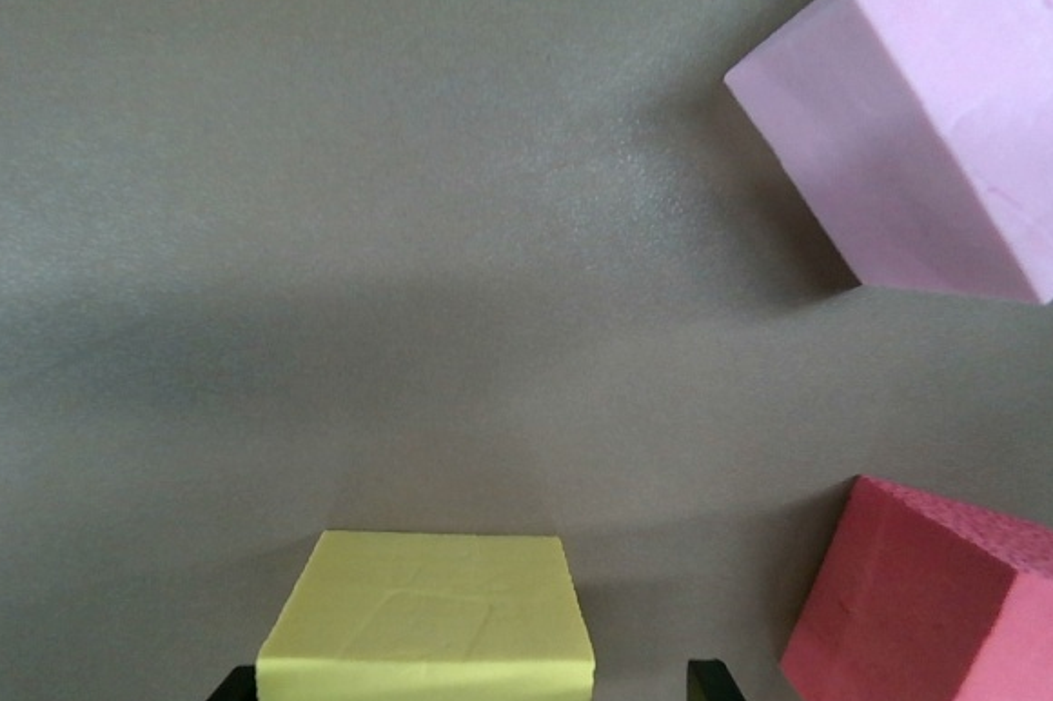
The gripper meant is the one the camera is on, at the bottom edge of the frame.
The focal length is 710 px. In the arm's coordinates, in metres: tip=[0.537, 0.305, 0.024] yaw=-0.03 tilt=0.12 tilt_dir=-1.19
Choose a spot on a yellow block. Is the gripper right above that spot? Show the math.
Yellow block: pixel (422, 698)
Where the gripper would land: (481, 674)
Error right in the image ≈ -0.011 m
Error up in the image ≈ 0.018 m (as if seen from straight overhead; perspective puts the point's pixel below the landing spot)
Image right, in the arm's axes = (cos(yaw), sin(yaw)) = (cos(-0.03), sin(-0.03)) = (1.000, -0.030)
Image up, in the arm's axes = (-sin(yaw), cos(yaw)) = (0.030, 1.000)
Move = error right × image right + error up × image up = -0.011 × (1.000, -0.030) + 0.018 × (0.030, 1.000) = (-0.010, 0.018) m
New position = tip + move = (0.537, 0.305) + (-0.010, 0.018) = (0.527, 0.323) m
Distance to move = √((-0.010)² + 0.018²) = 0.021 m
Lined up (within 0.02 m)? 0.021 ≥ 0.02, so no
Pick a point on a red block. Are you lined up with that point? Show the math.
Red block: pixel (959, 634)
Where the gripper would land: (481, 674)
Error right in the image ≈ 0.100 m
Error up in the image ≈ 0.018 m
Image right, in the arm's axes = (cos(yaw), sin(yaw)) = (cos(-0.03), sin(-0.03)) = (1.000, -0.030)
Image up, in the arm's axes = (-sin(yaw), cos(yaw)) = (0.030, 1.000)
Move = error right × image right + error up × image up = 0.100 × (1.000, -0.030) + 0.018 × (0.030, 1.000) = (0.101, 0.015) m
New position = tip + move = (0.537, 0.305) + (0.101, 0.015) = (0.638, 0.320) m
Distance to move = √(0.101² + 0.015²) = 0.102 m
Lined up (within 0.02 m)? 0.102 ≥ 0.02, so no
